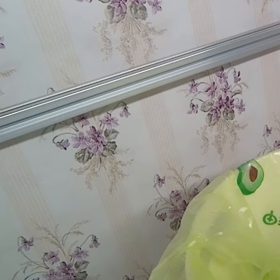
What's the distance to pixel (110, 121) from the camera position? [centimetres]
Maybe 53.8 cm.
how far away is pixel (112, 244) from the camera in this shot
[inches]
Somewhere near 23.8 in.
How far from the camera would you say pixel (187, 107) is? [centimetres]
It's about 56.2 cm away.
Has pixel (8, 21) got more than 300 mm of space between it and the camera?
yes
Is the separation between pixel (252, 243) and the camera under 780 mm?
yes
